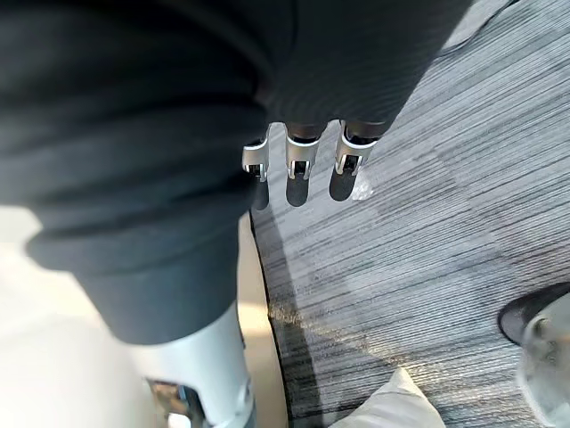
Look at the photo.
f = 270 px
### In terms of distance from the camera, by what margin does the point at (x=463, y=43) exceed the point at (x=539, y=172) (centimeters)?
About 10.7 centimetres.

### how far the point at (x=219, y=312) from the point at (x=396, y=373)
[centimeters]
About 46.1 centimetres.

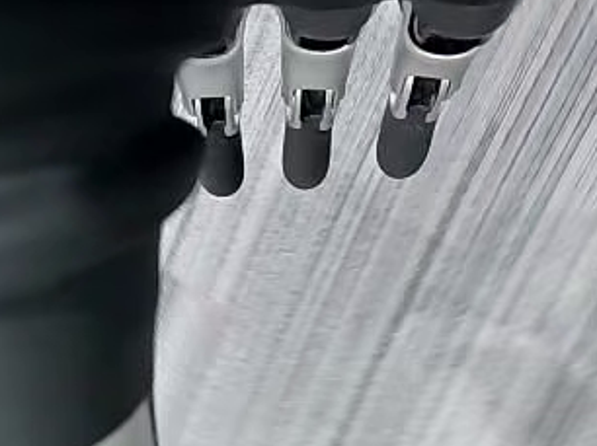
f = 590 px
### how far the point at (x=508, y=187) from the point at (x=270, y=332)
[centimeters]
About 29.1 centimetres.

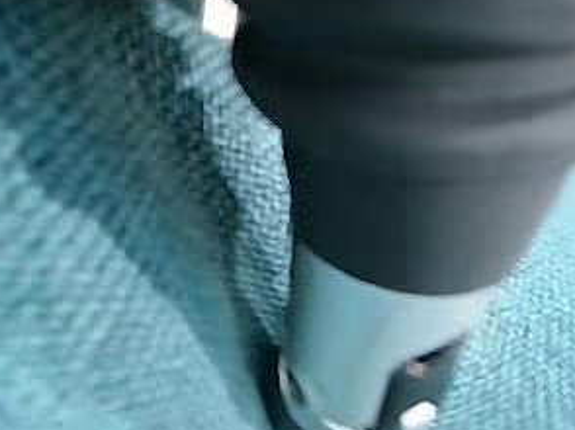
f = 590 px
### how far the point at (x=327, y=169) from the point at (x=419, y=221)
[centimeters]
About 1.1 centimetres.

